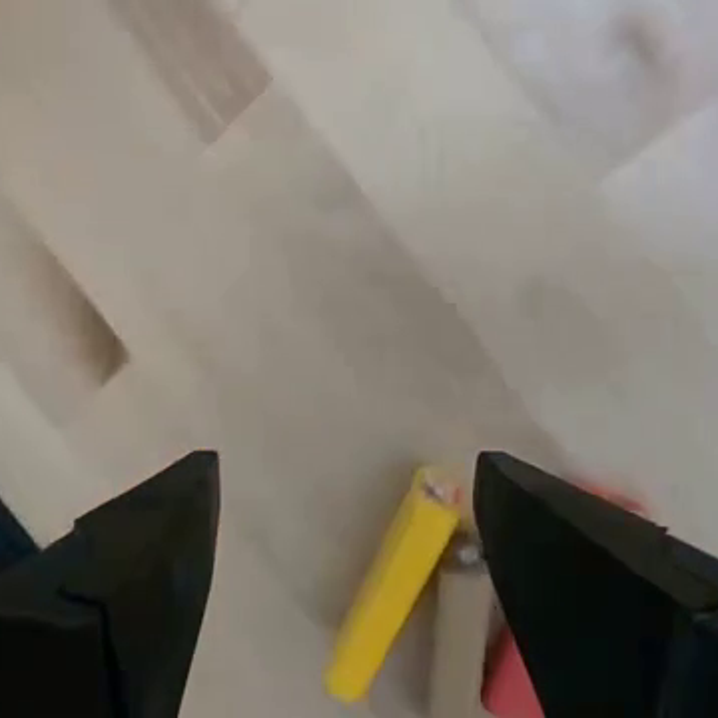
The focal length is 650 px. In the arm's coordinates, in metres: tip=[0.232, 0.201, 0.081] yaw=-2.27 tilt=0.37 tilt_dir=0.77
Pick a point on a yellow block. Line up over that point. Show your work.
Yellow block: pixel (393, 585)
Spot straight below the gripper: (437, 337)
Gap right in the picture ≈ -0.004 m
Gap up in the picture ≈ -0.070 m
Picture right, in the arm's axes = (cos(yaw), sin(yaw)) = (cos(-2.27), sin(-2.27)) = (-0.644, -0.765)
Picture up, in the arm's axes = (-sin(yaw), cos(yaw)) = (0.765, -0.644)
Move = gap right × picture right + gap up × picture up = -0.004 × (-0.644, -0.765) + (-0.070) × (0.765, -0.644) = (-0.051, 0.048) m
Goal = tip + move = (0.232, 0.201) + (-0.051, 0.048) = (0.181, 0.249) m
Length of the move = √((-0.051)² + 0.048²) = 0.070 m
Lined up before the move (within 0.02 m)? 0.070 ≥ 0.02, so no
